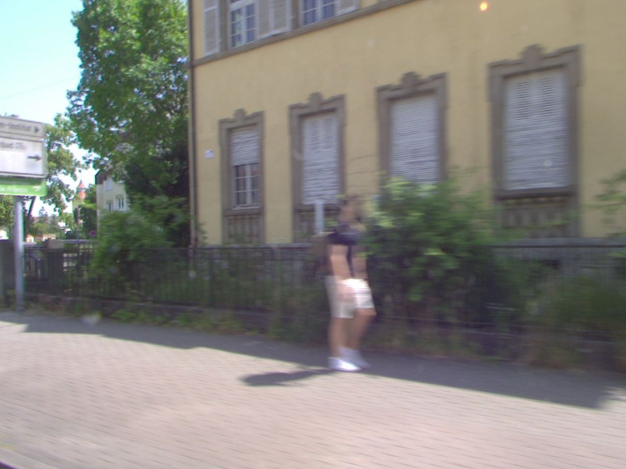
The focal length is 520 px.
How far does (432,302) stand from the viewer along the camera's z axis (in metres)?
6.34

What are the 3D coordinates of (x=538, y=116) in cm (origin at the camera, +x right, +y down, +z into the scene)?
(402, -202, 904)

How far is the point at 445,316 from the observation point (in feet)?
20.1

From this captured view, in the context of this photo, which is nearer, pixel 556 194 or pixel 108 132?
pixel 556 194

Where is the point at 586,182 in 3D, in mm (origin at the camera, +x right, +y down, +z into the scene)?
(4577, -842, 8401)

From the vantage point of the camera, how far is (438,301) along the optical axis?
6405 millimetres

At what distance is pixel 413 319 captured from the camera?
270 inches

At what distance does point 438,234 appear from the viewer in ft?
20.2

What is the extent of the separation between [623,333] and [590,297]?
0.56m

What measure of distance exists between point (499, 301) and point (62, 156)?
83.9m

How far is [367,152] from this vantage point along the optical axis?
1107 centimetres

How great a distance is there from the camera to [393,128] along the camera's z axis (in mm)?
10849

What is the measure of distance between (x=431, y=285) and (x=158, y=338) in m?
4.03

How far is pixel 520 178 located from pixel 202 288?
591cm

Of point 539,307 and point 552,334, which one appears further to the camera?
point 539,307

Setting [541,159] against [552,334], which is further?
[541,159]

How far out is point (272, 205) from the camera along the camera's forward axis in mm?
12774

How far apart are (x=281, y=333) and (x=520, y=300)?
10.7 ft

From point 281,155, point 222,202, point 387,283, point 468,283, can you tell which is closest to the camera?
point 468,283

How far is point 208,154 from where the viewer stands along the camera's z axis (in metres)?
14.1

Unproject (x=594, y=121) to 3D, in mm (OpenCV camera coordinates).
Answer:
(4663, -1812, 8330)

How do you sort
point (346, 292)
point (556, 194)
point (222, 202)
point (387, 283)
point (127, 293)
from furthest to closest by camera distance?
point (222, 202) → point (127, 293) → point (556, 194) → point (387, 283) → point (346, 292)

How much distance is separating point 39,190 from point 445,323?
30.2 ft
